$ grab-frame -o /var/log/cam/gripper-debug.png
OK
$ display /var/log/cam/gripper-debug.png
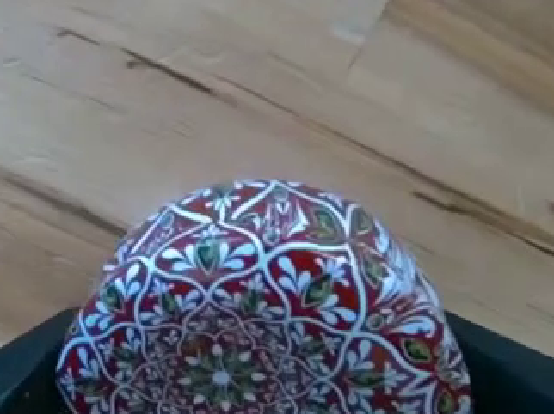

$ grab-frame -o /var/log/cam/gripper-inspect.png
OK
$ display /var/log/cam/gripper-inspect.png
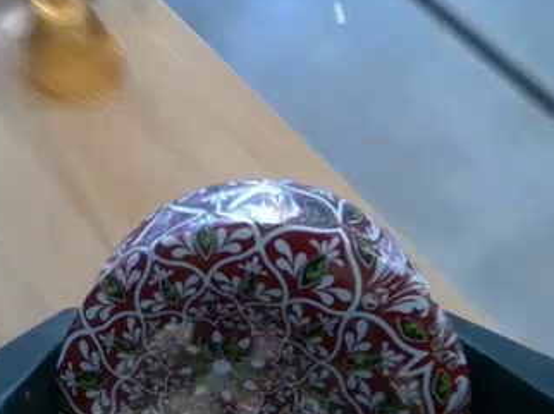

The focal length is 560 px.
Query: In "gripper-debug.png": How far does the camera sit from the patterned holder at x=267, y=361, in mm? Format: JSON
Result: {"answer_mm": 77}
